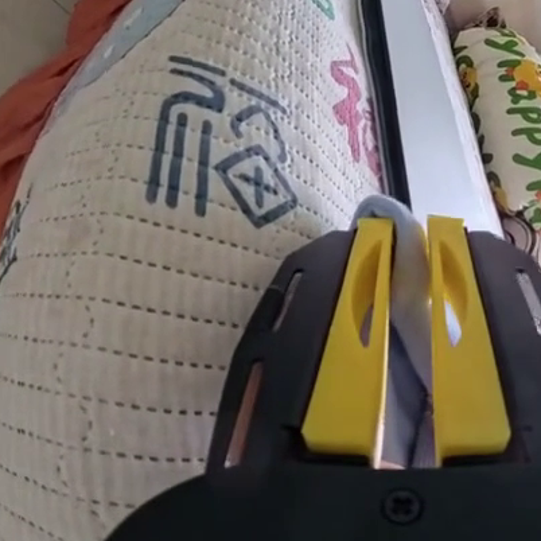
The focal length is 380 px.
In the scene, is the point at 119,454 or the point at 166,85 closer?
the point at 119,454

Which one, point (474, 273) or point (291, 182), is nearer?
point (474, 273)

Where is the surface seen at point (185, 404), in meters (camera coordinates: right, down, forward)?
(-0.027, 0.039, 0.111)

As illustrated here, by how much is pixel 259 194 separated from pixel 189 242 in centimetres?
3.7

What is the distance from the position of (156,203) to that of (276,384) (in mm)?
77

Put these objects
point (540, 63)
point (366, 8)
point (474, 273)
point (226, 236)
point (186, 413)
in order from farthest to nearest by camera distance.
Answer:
1. point (540, 63)
2. point (366, 8)
3. point (226, 236)
4. point (186, 413)
5. point (474, 273)

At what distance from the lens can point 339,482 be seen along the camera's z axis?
0.055 metres

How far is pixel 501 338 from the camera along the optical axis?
70mm

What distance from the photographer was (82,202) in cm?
12.7

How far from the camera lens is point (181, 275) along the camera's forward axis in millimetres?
124

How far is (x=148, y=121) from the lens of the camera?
0.455 feet

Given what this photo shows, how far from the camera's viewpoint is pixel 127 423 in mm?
103

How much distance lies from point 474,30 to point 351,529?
1.995 m

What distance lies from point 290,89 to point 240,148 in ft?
0.180

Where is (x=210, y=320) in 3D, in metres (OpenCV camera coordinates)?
(-0.019, 0.016, 0.124)

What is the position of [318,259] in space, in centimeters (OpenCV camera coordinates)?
(1.3, -0.3, 10.3)

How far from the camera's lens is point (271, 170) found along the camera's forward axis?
0.157 m

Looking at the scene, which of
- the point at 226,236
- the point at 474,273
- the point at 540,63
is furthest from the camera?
the point at 540,63

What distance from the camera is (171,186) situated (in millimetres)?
132

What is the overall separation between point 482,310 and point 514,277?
1.4 cm

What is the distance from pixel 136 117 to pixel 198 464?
0.120 m

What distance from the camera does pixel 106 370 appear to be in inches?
4.19

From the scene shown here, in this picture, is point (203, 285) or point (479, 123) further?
point (479, 123)
